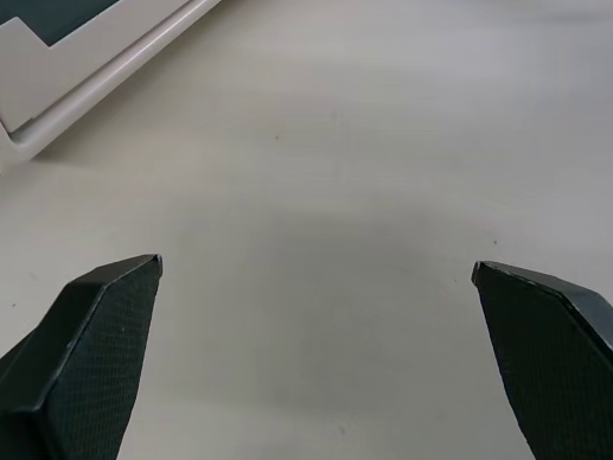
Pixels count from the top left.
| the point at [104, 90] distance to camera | 0.19m |
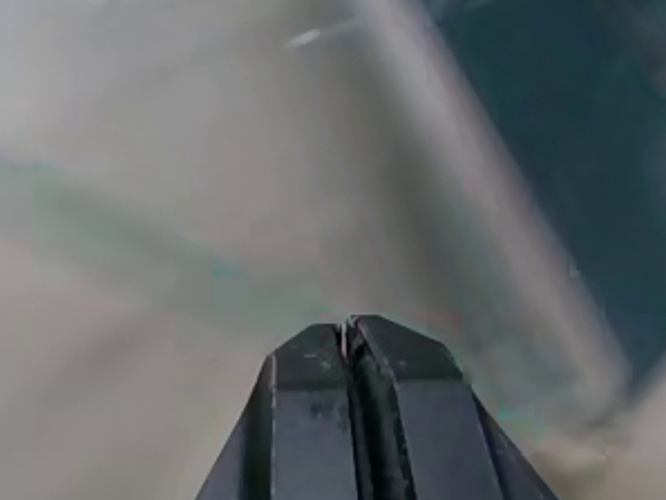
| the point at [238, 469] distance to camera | 0.07m |
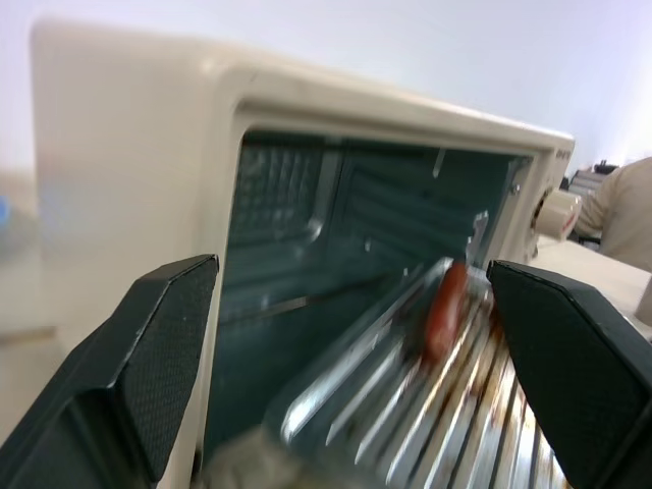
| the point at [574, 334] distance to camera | 0.07m |
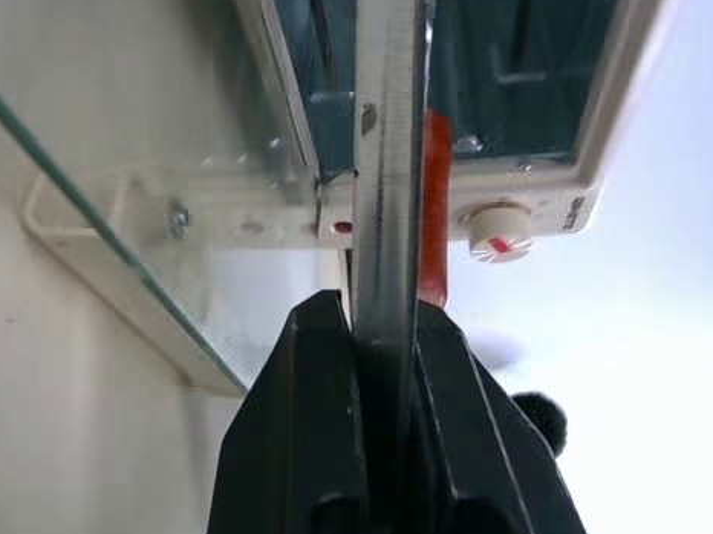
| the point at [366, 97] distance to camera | 0.07m |
